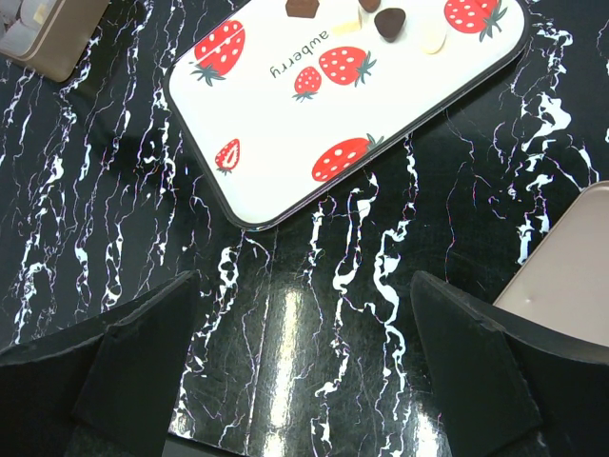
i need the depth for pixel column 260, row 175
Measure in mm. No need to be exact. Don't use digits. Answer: Four hundred eleven millimetres.
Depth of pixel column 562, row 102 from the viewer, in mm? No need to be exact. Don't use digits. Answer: Three hundred thirty-three millimetres.
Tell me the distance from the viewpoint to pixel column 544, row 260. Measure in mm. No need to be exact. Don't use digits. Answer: Three hundred ten millimetres.
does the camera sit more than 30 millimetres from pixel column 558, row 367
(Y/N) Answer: Y.
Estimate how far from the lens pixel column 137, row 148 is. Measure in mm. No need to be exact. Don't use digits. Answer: Four hundred eighty-two millimetres.
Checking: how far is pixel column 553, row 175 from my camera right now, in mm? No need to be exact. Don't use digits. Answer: Three hundred twenty-three millimetres.
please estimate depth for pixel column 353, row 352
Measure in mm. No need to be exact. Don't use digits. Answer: Three hundred forty-nine millimetres.
